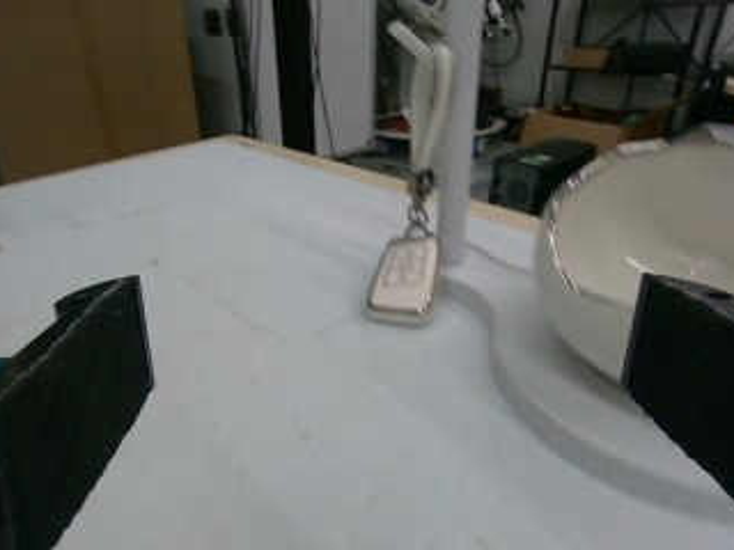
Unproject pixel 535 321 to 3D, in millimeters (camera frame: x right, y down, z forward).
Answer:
(95, 27, 290)

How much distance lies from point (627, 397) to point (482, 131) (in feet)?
9.599

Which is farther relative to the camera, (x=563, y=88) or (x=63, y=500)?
(x=563, y=88)

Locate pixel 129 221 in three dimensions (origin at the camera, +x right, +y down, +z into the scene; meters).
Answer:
(-0.225, -0.051, 0.456)

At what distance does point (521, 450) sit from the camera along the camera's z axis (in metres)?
0.226

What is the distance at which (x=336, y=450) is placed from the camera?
0.225 meters

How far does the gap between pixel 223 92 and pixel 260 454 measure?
2.353 metres

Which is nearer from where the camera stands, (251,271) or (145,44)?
(251,271)

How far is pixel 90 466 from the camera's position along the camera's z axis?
2.67 inches

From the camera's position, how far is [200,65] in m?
2.356

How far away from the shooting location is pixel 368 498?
20.3cm

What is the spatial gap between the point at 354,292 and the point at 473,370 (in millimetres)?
104

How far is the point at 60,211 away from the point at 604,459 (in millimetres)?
507

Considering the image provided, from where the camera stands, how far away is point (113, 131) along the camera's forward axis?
195.1 cm

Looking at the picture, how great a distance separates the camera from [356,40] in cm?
259.0

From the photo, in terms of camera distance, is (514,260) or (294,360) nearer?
(294,360)

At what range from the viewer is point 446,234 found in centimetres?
34.5
